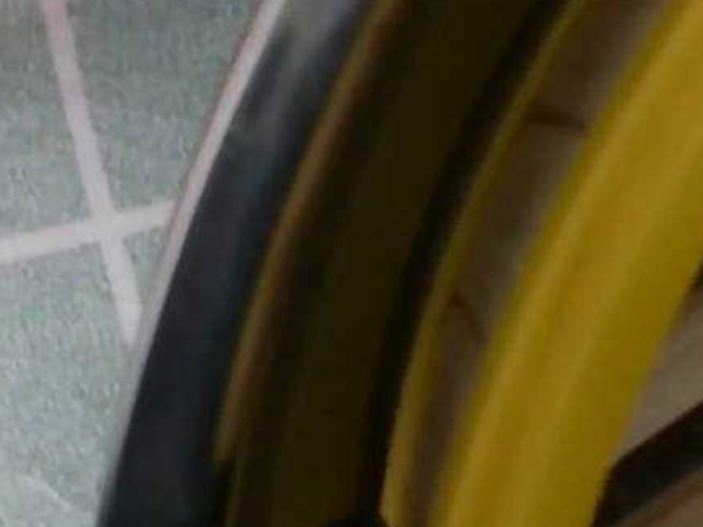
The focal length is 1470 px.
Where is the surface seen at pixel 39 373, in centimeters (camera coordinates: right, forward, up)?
(-3.3, 15.7, -1.2)

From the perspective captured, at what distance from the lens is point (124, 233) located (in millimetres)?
156

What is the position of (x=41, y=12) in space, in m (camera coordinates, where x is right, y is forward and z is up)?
(-0.032, 0.153, 0.026)

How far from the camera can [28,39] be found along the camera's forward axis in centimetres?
15.3

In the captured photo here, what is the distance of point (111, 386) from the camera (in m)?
0.157

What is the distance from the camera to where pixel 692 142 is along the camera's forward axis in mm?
77

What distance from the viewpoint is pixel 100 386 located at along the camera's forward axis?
157 mm

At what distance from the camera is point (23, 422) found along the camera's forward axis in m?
0.157

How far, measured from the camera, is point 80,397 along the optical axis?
0.157 metres

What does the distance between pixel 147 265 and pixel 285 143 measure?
0.205 feet

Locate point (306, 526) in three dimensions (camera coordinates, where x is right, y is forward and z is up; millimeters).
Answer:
(-3, 111, -20)

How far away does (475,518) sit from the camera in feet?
0.273

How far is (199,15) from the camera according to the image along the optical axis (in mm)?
155
